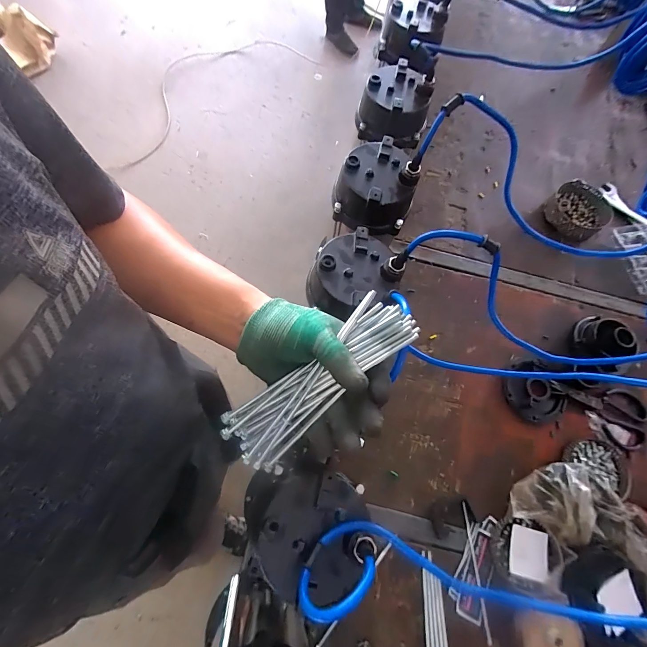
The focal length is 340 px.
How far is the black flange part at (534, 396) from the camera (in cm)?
63.7
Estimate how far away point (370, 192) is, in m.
0.465
